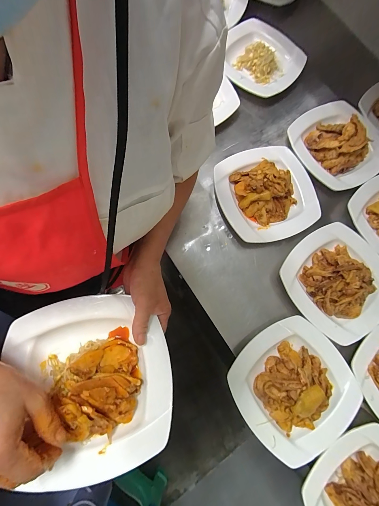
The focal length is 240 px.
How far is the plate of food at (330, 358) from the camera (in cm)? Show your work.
Edge pixels: (251, 339), (336, 440)
Real size ≈ 22.9 cm
Apparent size = √((336 − 251)² + (440 − 339)²) = 132 px
Depth = focal length × real size ÷ apparent size = 240 × 22.9 ÷ 132 = 41.6 cm
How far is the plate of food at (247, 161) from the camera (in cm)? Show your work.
Edge pixels: (248, 149), (281, 240)
Real size ≈ 20.0 cm
Apparent size = √((281 − 248)² + (240 − 149)²) = 97 px
Depth = focal length × real size ÷ apparent size = 240 × 20.0 ÷ 97 = 49.5 cm
